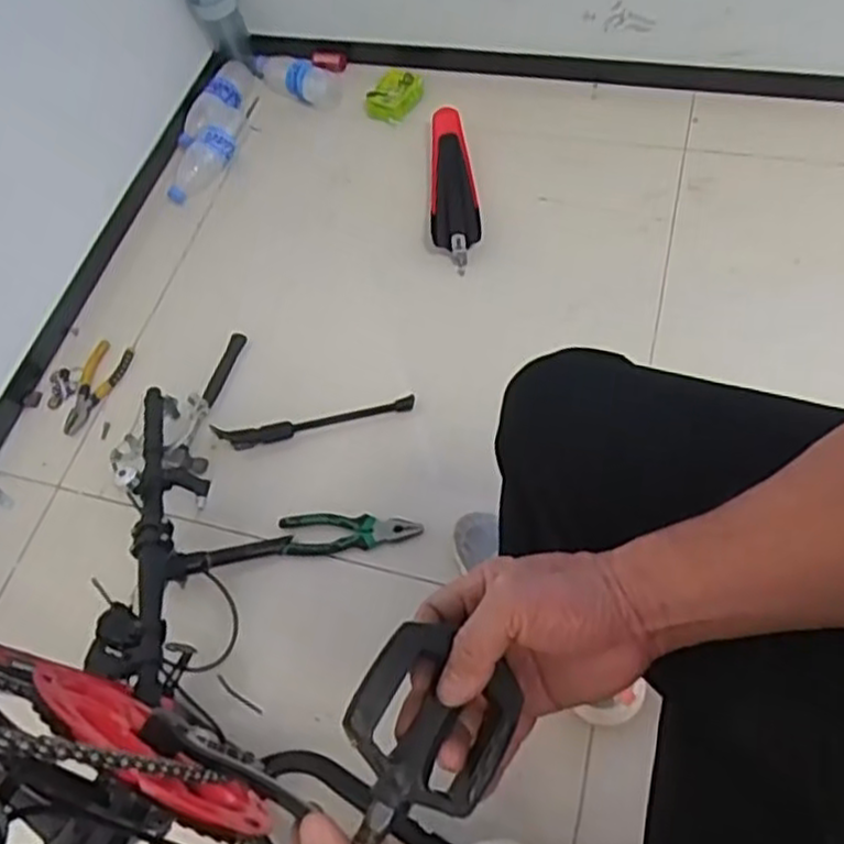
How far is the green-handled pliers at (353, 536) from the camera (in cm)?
101.5
